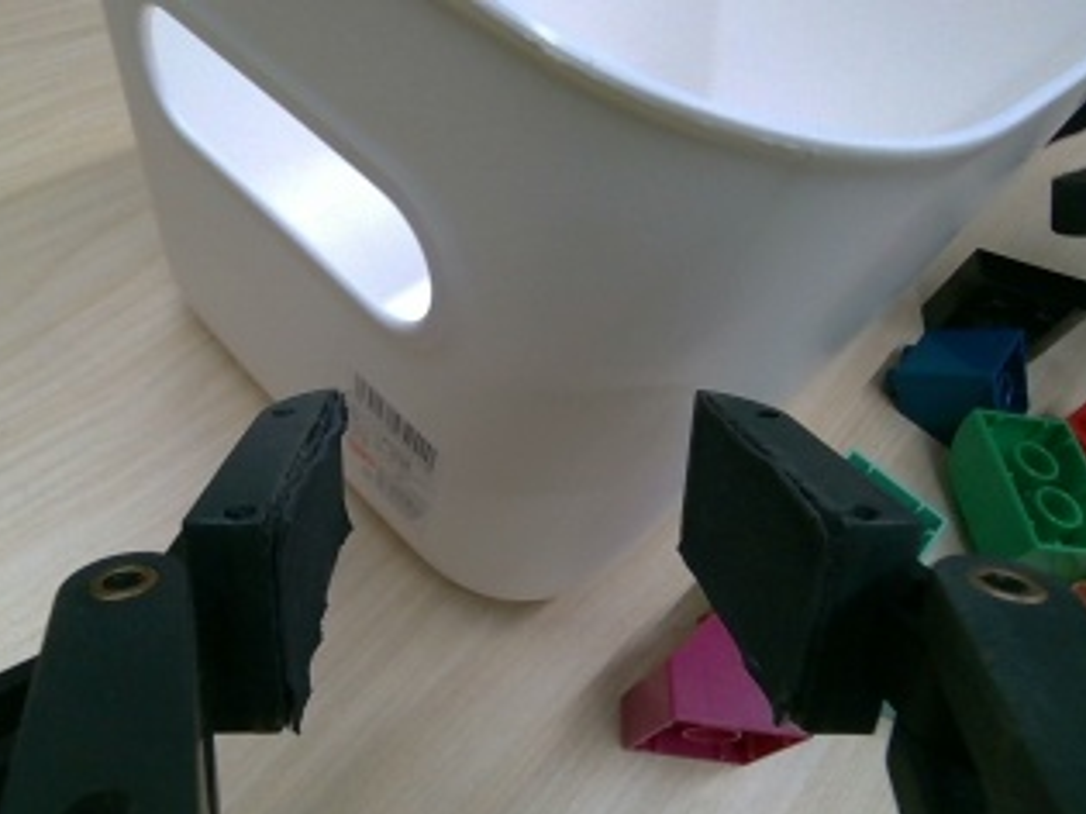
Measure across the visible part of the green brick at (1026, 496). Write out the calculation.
True span ~ 5.3 cm
Endpoints: (980, 412), (1071, 578)
Apparent span = sqrt((1071 - 980)**2 + (578 - 412)**2) = 189 px
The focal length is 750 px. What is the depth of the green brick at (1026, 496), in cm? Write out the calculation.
Distance from the camera = focal length * true span / apparent span = 750 * 5.3 / 189 = 21.0 cm
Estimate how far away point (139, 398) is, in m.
0.216
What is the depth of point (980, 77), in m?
0.239
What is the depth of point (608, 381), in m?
0.109
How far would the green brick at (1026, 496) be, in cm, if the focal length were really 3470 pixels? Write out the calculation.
Distance from the camera = focal length * true span / apparent span = 3470 * 5.3 / 189 = 97.3 cm
